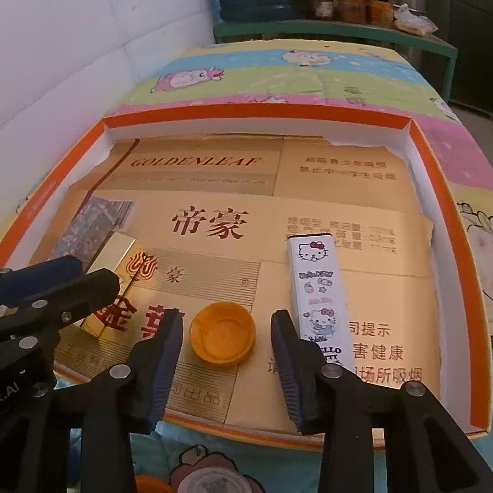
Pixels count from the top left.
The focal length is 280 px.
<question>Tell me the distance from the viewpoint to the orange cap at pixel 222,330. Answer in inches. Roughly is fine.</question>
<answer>Around 5 inches</answer>
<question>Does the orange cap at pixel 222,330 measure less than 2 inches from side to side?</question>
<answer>Yes</answer>
